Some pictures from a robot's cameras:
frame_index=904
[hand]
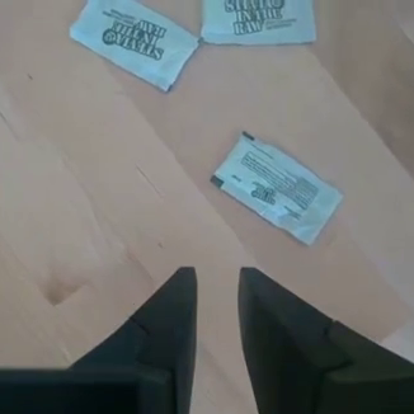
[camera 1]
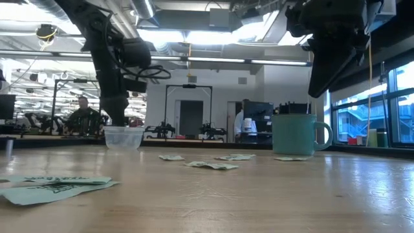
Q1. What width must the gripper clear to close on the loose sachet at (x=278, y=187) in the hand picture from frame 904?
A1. The real-world width of the loose sachet at (x=278, y=187) in the hand picture from frame 904 is close to 0.035 metres.

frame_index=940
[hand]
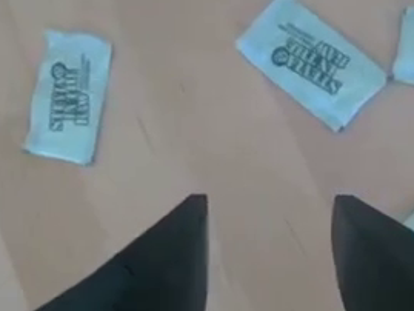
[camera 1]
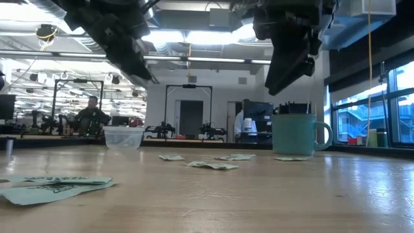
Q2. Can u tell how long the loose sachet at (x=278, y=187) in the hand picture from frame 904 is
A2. The length of the loose sachet at (x=278, y=187) in the hand picture from frame 904 is about 0.061 metres.

